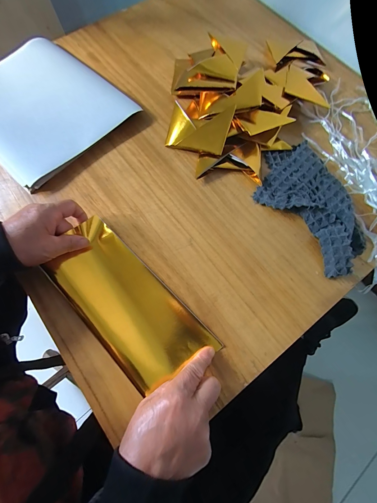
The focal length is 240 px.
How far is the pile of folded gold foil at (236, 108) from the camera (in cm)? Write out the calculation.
Endpoints: (174, 107), (328, 107)
True span ≈ 25.7 cm
Span in pixels = 328 - 174 = 154 px
Distance from the camera = focal length × true span / span in pixels = 240 × 25.7 / 154 = 40.1 cm
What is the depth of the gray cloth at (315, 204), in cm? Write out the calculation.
Endpoints: (265, 152), (361, 253)
True span ≈ 20.1 cm
Span in pixels = √((361 - 265)² + (253 - 152)²) = 139 px
Distance from the camera = focal length × true span / span in pixels = 240 × 20.1 / 139 = 34.7 cm
